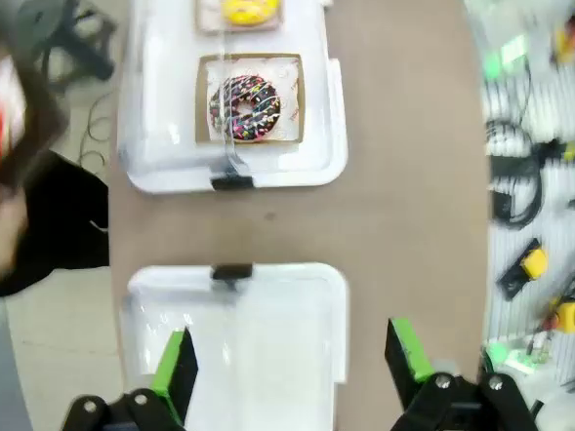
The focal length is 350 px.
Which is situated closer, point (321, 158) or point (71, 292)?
point (321, 158)

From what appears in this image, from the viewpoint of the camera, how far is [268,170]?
47.0 cm

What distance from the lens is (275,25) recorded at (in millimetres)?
472

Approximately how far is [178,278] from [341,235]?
0.771ft

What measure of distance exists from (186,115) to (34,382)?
5.568ft

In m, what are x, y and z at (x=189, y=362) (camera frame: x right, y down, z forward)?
(-0.038, 0.057, 0.127)

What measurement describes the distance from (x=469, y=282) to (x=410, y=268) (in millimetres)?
112

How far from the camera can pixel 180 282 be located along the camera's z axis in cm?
46.2

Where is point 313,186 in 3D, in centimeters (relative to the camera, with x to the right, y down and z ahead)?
(3.7, -4.0, 49.4)

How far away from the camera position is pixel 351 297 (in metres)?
0.50

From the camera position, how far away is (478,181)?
51.1cm

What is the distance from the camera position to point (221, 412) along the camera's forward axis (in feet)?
1.56

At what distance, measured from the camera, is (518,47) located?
1.902 feet

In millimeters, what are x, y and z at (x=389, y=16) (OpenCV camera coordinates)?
(168, -328, 501)

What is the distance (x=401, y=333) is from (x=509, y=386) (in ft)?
0.15

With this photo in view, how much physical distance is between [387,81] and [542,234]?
1.760ft

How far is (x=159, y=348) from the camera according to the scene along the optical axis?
0.47 m

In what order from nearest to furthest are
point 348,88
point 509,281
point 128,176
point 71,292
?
point 128,176 < point 348,88 < point 509,281 < point 71,292

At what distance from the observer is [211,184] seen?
427 millimetres

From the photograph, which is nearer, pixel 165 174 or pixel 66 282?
pixel 165 174

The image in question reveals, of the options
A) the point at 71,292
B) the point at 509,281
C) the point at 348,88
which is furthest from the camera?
the point at 71,292

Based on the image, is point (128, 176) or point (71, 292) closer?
point (128, 176)

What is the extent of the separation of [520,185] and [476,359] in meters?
0.40
